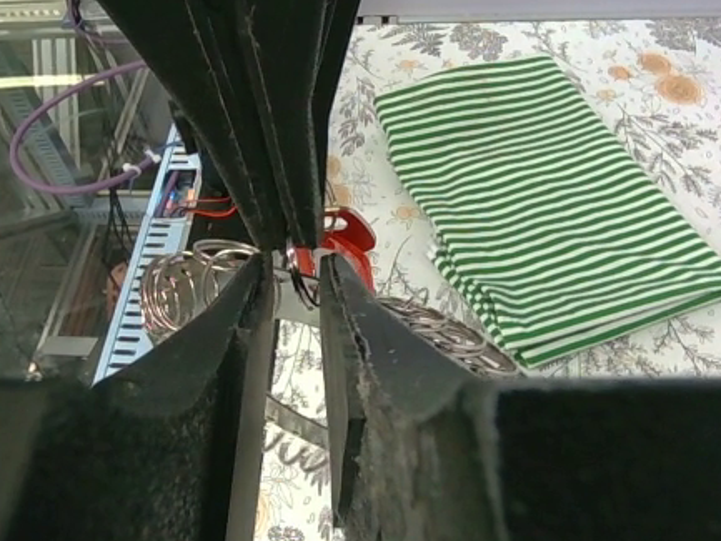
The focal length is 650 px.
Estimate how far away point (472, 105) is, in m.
0.60
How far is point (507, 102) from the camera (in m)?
0.60
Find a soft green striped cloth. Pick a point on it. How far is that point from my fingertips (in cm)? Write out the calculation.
Where the fingertips would meet: at (297, 265), depth ≈ 14.9 cm
Soft green striped cloth: at (566, 250), depth ≈ 50.6 cm
Forward = object depth − fingertip depth = 50.6 − 14.9 = 35.7 cm
Right of the fingertips ≈ 20.8 cm
Down from the fingertips ≈ 3.3 cm
Distance = √(forward² + right² + down²) = √(35.7² + 20.8² + 3.3²) = 41.4 cm
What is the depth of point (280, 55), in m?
0.11
